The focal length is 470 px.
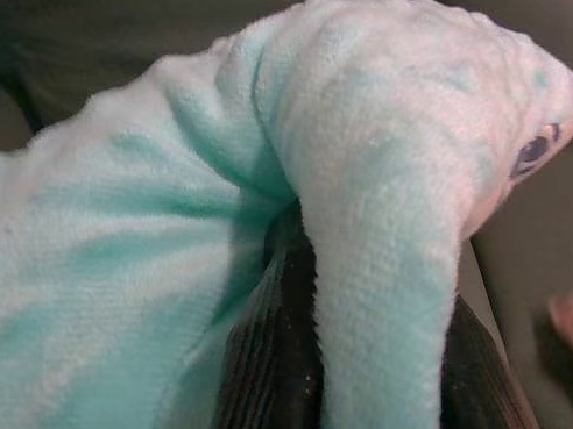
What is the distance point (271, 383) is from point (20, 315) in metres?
0.05

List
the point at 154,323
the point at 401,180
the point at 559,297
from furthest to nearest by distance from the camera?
the point at 559,297 → the point at 154,323 → the point at 401,180

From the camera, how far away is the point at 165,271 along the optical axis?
9.6cm

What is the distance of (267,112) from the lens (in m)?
0.10

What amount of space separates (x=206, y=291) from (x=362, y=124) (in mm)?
48

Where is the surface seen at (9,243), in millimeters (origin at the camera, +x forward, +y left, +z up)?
(92, 53, -5)

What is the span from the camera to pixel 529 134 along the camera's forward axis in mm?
125

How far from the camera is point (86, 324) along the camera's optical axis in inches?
3.40

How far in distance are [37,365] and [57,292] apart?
0.01m

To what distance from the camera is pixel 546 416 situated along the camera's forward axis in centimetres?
34.9

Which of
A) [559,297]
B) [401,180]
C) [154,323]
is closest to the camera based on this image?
[401,180]

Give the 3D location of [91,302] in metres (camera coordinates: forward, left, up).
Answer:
(0.088, 0.036, -0.016)

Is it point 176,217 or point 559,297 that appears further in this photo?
point 559,297

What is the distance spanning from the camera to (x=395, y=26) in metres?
0.10

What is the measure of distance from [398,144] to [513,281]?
42.4 cm

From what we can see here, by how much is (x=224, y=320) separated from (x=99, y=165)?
0.04m

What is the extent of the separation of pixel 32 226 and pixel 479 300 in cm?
41.0

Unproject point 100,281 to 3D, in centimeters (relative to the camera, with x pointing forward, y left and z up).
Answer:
(9.1, 3.5, -1.3)

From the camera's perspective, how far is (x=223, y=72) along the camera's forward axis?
0.11m

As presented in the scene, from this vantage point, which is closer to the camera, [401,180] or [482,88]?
[401,180]

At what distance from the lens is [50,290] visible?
0.09m

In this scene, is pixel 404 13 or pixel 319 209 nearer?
pixel 319 209

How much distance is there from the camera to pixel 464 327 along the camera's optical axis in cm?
6.2
